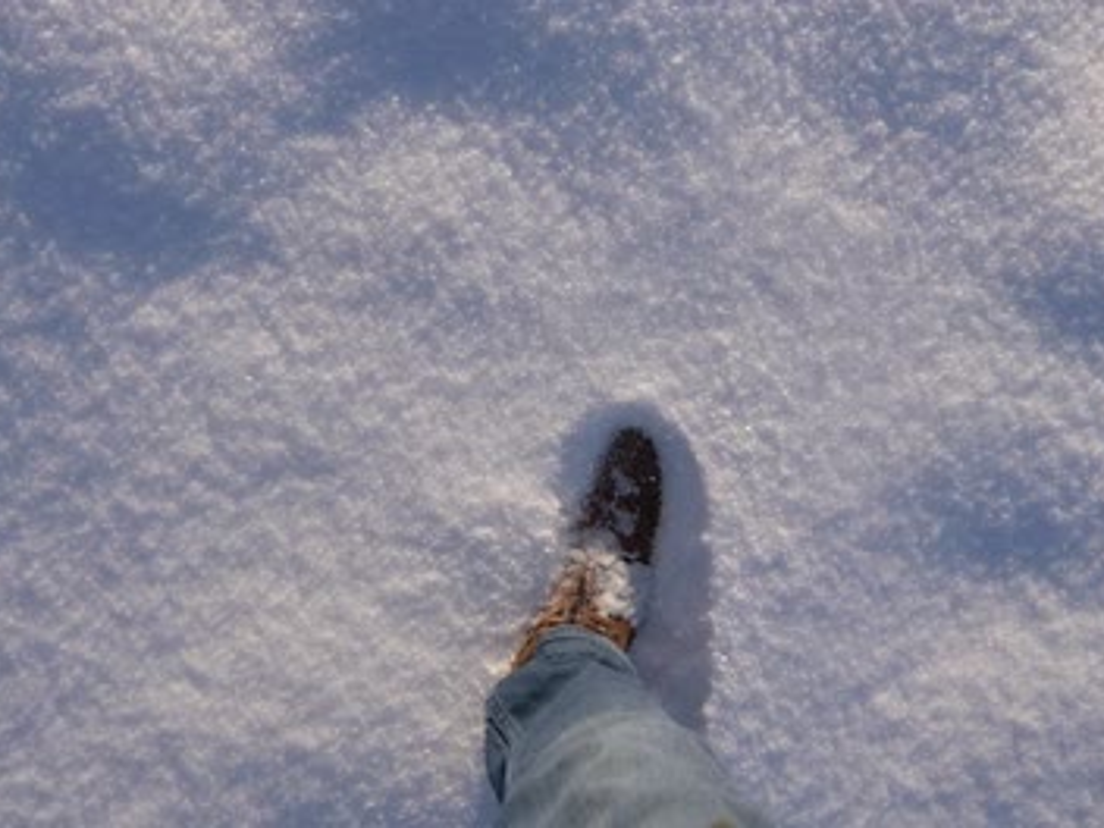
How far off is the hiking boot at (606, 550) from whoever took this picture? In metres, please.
The depth is 1.943 metres.

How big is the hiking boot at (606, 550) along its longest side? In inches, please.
My estimate is 12.2 inches.

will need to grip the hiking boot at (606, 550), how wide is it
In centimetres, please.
Roughly 9.8 centimetres.

